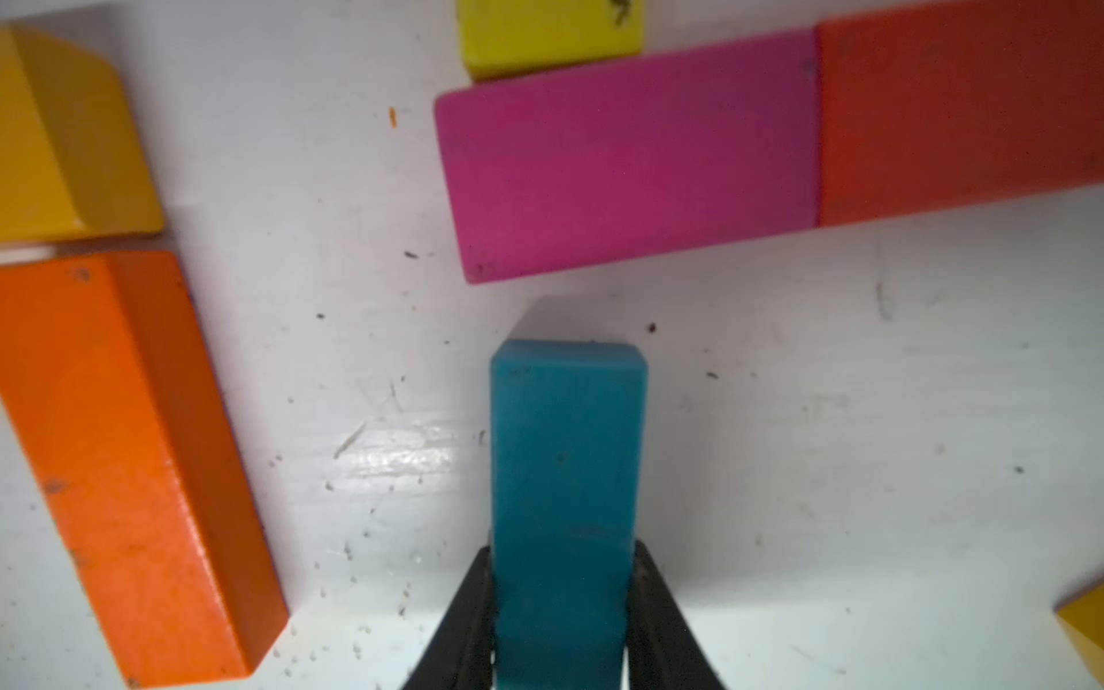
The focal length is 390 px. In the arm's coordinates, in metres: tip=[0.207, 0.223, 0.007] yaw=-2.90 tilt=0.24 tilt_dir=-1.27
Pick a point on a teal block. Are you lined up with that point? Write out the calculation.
Teal block: at (568, 477)
Where the gripper would land: (552, 563)
Offset right in the image: about 0.004 m
Offset up in the image: about 0.032 m
Image right, in the arm's axes = (cos(yaw), sin(yaw)) = (cos(-2.90), sin(-2.90)) = (-0.971, -0.239)
Image up, in the arm's axes = (-sin(yaw), cos(yaw)) = (0.239, -0.971)
Move = offset right * image right + offset up * image up = 0.004 * (-0.971, -0.239) + 0.032 * (0.239, -0.971) = (0.004, -0.032) m
New position = tip + move = (0.207, 0.223) + (0.004, -0.032) = (0.211, 0.191) m
Distance to move = sqrt(0.004^2 + (-0.032)^2) = 0.032 m
Lined up (within 0.02 m)? 0.032 >= 0.02, so no
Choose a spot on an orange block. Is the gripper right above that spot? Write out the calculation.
Orange block: at (119, 447)
Where the gripper would land: (552, 563)
Offset right in the image: about -0.081 m
Offset up in the image: about 0.036 m
Image right, in the arm's axes = (cos(yaw), sin(yaw)) = (cos(-2.90), sin(-2.90)) = (-0.971, -0.239)
Image up, in the arm's axes = (-sin(yaw), cos(yaw)) = (0.239, -0.971)
Move = offset right * image right + offset up * image up = -0.081 * (-0.971, -0.239) + 0.036 * (0.239, -0.971) = (0.087, -0.016) m
New position = tip + move = (0.207, 0.223) + (0.087, -0.016) = (0.294, 0.207) m
Distance to move = sqrt(0.087^2 + (-0.016)^2) = 0.088 m
Lined up (within 0.02 m)? 0.088 >= 0.02, so no
